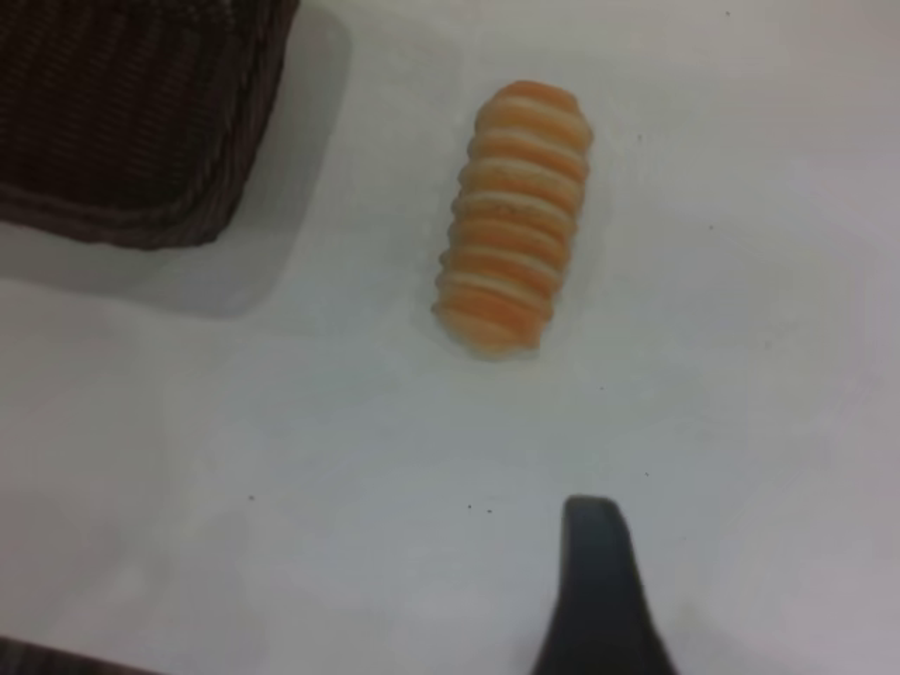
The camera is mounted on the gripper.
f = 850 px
longest extent of the bread: 14.7 cm.
the bread width, estimated: 6.2 cm.
the basket at (135, 101) ↔ the bread at (516, 207) distance: 22.6 cm.
